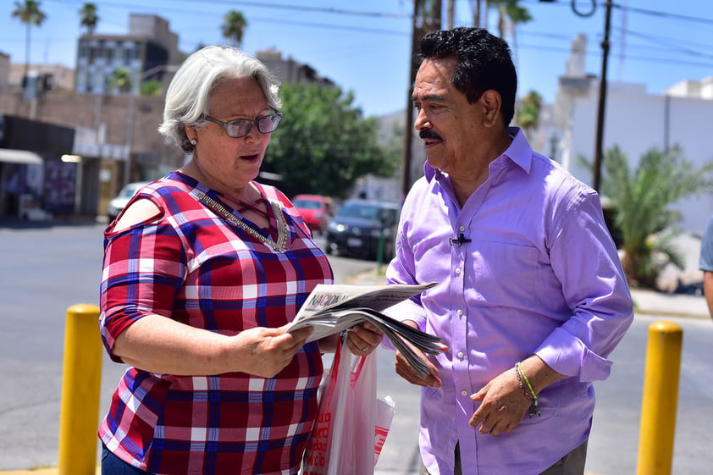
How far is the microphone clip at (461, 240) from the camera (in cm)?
227.1
